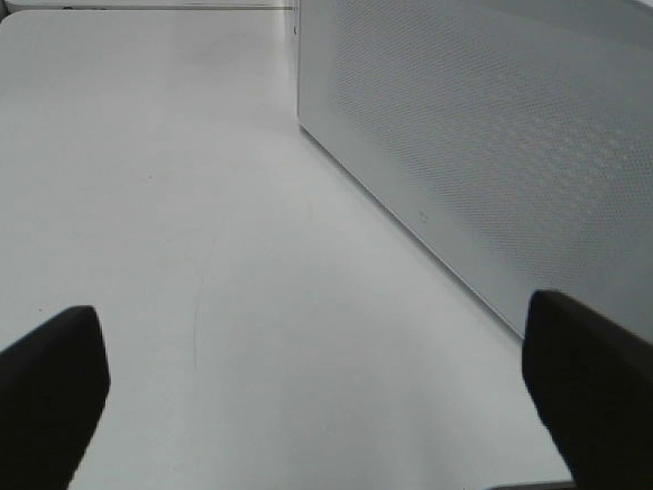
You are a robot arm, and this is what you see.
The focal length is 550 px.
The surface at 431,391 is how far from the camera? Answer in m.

0.387 meters

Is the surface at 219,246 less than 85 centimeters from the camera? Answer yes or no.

yes

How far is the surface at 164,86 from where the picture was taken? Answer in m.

0.583 meters

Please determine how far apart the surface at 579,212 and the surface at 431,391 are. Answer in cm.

15.7 centimeters

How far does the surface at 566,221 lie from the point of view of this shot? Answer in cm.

31.9 centimeters

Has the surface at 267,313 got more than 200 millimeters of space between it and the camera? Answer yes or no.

yes

